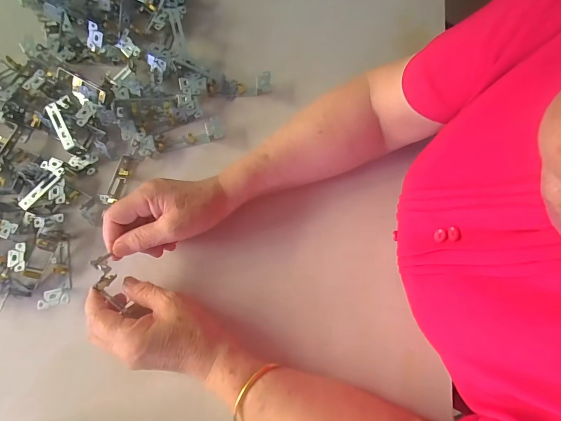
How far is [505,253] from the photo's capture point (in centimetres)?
21.9

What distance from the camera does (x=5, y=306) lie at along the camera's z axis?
36.0cm

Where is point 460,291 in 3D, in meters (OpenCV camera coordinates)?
(0.139, 0.063, 0.247)

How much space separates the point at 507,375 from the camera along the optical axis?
206 mm

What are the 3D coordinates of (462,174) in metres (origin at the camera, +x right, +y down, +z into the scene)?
(0.146, -0.029, 0.256)

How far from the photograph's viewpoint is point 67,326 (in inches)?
14.38

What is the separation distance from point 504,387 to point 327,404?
15.6 centimetres

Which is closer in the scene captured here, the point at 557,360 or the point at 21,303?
the point at 557,360

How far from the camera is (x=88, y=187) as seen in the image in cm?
40.6

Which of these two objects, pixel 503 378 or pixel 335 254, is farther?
pixel 335 254

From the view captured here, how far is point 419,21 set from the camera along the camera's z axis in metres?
0.48

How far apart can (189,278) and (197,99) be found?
241mm

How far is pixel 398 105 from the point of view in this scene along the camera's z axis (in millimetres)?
357

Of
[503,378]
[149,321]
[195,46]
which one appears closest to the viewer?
[503,378]

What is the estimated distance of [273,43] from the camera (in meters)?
0.49

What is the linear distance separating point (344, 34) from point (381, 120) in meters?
0.21

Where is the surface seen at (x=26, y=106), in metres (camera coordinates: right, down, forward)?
(-0.349, -0.143, 0.429)

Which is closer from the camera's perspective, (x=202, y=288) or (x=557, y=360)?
(x=557, y=360)

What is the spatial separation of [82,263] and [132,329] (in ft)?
0.48

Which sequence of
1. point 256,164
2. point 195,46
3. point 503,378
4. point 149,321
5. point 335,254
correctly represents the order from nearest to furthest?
1. point 503,378
2. point 149,321
3. point 256,164
4. point 335,254
5. point 195,46

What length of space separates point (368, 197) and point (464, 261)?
182mm

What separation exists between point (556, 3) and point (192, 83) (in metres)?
0.37

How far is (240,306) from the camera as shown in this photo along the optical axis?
1.230ft
